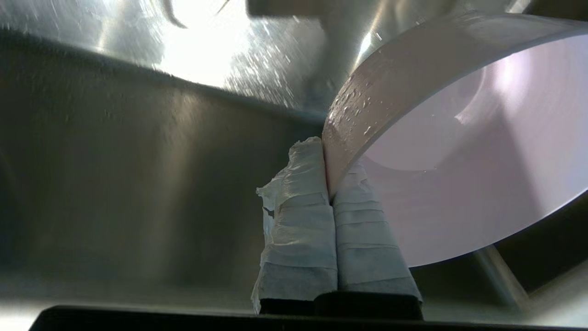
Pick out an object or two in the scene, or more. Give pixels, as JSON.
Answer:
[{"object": "pink bowl", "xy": [459, 151]}]

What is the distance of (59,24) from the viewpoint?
0.25 m
